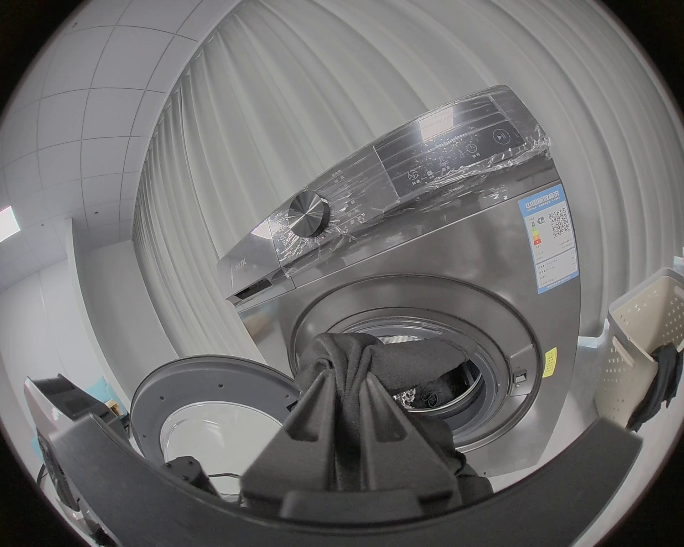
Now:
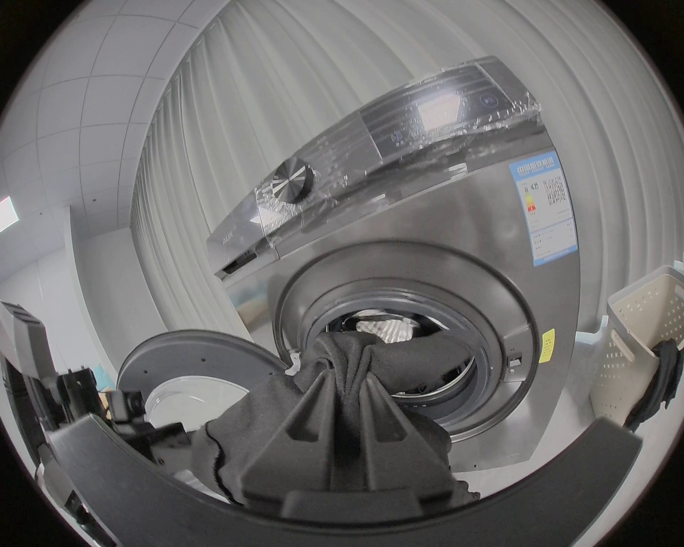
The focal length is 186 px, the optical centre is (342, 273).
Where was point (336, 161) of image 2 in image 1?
[352, 197]
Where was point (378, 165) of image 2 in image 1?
[394, 203]
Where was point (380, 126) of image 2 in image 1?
[396, 162]
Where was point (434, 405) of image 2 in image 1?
[444, 418]
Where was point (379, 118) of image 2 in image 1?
[395, 154]
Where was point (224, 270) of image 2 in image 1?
[237, 296]
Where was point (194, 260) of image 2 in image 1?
[198, 275]
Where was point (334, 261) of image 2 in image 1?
[350, 292]
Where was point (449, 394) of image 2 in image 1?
[458, 408]
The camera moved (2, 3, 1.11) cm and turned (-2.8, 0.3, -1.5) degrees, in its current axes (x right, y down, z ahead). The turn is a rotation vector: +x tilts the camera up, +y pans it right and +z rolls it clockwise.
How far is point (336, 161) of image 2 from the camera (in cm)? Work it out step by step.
Match in image 1: (352, 197)
Lens distortion: too large to triangulate
Depth ≈ 19.4 cm
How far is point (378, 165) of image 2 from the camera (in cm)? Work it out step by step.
Match in image 1: (394, 203)
Lens distortion: too large to triangulate
Depth ≈ 17.3 cm
